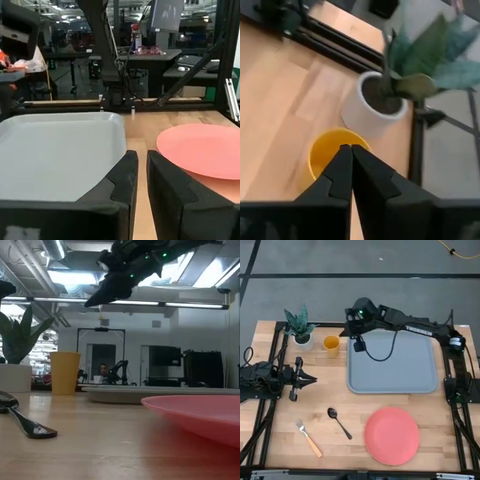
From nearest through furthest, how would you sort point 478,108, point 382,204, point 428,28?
point 382,204, point 428,28, point 478,108

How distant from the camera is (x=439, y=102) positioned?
81.48 inches

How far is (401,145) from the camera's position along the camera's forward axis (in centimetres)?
43.1

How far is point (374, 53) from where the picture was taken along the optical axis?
503mm

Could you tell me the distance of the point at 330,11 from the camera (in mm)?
541

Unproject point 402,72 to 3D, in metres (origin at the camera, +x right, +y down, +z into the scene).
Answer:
(0.055, -0.063, 0.295)

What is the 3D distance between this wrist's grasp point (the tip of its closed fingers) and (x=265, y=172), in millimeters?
230

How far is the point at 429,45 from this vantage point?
0.250 meters

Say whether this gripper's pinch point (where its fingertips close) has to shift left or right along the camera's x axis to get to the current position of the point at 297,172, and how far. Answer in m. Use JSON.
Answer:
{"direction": "left", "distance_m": 0.089}

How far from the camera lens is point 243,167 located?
28.1cm

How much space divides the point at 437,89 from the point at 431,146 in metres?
1.553

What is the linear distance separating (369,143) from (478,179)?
170.5 centimetres

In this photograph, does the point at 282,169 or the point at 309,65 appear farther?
the point at 309,65

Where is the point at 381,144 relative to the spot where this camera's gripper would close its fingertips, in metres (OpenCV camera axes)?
(0.042, 0.026, 0.300)

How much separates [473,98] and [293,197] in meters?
2.424

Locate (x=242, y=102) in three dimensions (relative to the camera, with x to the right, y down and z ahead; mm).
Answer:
(-188, -28, 325)

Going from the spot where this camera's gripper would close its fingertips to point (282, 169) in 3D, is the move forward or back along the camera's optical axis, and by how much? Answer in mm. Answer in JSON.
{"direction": "forward", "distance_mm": 194}

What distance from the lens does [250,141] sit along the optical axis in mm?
302

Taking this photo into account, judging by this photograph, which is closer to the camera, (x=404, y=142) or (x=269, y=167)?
(x=269, y=167)

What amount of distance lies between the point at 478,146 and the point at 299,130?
1.995m

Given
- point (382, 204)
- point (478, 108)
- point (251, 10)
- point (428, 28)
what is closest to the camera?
point (382, 204)

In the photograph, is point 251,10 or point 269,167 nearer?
point 269,167

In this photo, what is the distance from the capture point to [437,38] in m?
0.240

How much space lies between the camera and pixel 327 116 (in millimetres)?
385

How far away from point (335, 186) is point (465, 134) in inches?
84.53

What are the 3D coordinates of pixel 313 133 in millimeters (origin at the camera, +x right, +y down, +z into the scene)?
(-78, 23, 355)

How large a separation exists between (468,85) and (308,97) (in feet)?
0.819
